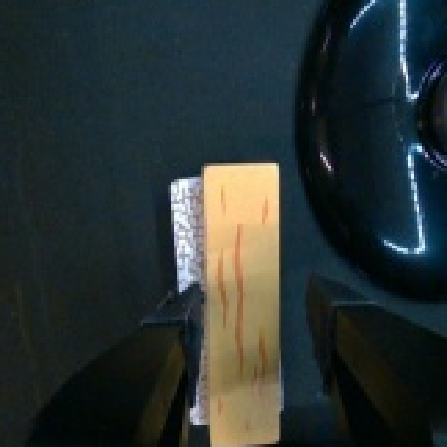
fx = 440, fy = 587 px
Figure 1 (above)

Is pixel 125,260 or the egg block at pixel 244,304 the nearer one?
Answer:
The egg block at pixel 244,304, it seems.
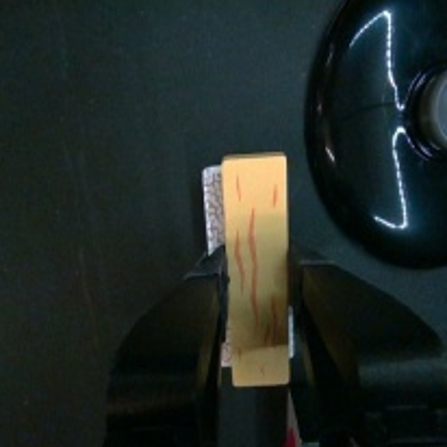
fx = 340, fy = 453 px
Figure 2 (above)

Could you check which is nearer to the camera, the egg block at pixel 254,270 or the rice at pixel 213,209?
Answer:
I'd say the egg block.
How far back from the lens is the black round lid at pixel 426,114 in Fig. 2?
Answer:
Around 146 mm.
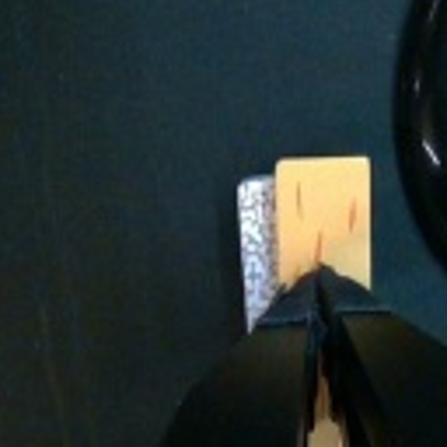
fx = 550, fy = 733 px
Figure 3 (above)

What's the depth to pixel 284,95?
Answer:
Depth: 178 mm.
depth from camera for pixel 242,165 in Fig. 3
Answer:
About 180 mm from the camera.
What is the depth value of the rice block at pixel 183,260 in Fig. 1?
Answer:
Somewhere near 163 mm.
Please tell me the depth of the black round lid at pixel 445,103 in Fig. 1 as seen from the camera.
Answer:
Estimated at 156 mm.
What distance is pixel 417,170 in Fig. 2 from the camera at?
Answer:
Close to 161 mm.
